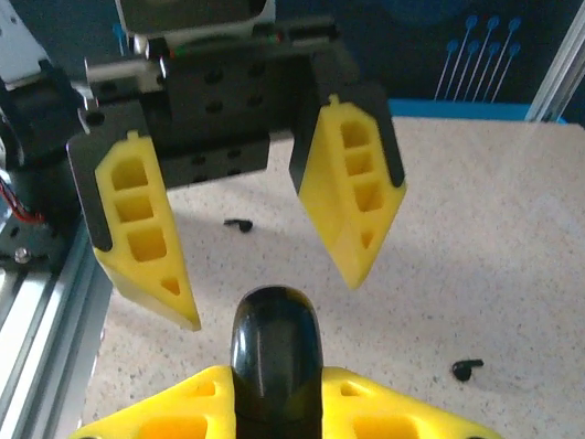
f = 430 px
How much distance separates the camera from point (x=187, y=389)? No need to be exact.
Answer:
~8 cm
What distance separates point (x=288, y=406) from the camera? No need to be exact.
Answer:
~8 cm
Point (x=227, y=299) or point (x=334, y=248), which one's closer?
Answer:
point (x=334, y=248)
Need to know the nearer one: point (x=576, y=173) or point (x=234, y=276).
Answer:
point (x=234, y=276)
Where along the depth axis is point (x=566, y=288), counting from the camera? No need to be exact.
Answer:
~46 cm
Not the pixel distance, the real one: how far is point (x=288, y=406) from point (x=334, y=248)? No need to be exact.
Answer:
~8 cm
